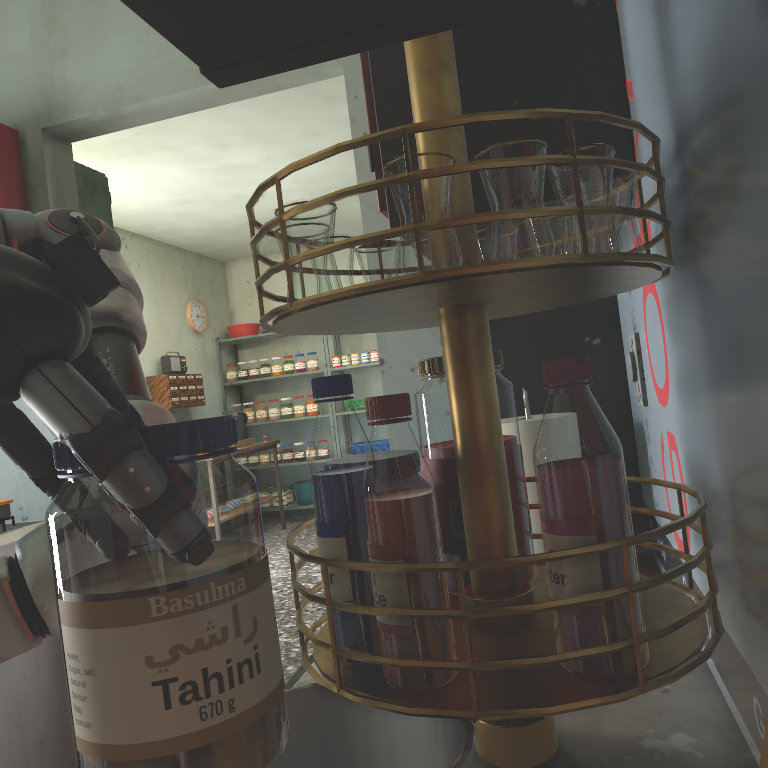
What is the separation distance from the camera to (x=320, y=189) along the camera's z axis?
4.83 m

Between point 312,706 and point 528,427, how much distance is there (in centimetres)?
60.3

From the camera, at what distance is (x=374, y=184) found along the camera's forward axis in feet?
1.41

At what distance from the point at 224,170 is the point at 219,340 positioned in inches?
94.44

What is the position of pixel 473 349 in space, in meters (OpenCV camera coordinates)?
(0.073, -0.028, 0.563)

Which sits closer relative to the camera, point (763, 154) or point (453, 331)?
point (763, 154)

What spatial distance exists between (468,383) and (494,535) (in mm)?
126

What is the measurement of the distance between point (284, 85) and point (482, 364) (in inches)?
70.37

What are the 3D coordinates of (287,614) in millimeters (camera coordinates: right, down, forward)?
(-498, 1189, 3536)

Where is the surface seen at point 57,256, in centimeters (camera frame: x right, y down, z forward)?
(-15.3, -6.0, 32.1)

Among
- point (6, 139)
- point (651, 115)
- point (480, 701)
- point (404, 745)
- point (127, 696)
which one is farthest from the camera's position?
point (6, 139)

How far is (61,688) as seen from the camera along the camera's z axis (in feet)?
6.63

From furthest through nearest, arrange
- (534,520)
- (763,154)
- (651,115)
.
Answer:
(534,520), (651,115), (763,154)

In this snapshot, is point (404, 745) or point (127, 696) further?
point (404, 745)

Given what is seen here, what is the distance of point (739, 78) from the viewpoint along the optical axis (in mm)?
350

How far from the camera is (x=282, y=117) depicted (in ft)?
11.62

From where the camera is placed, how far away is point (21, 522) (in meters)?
2.09

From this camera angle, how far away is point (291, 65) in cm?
38.6

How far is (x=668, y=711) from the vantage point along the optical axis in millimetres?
607

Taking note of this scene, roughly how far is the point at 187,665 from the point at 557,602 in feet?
0.73

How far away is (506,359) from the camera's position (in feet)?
3.95

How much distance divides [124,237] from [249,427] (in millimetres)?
2261

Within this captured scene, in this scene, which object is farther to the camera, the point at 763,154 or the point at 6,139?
the point at 6,139
